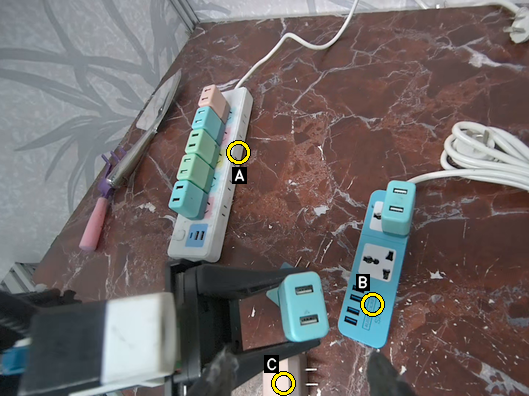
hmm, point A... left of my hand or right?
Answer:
left
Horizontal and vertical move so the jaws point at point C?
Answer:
left 1.6 cm; down 17.2 cm
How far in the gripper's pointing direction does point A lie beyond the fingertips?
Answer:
approximately 36.6 cm
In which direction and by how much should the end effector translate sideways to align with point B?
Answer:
right 7.7 cm
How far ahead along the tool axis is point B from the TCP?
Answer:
approximately 13.2 cm
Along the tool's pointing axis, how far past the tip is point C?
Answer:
approximately 10.1 cm
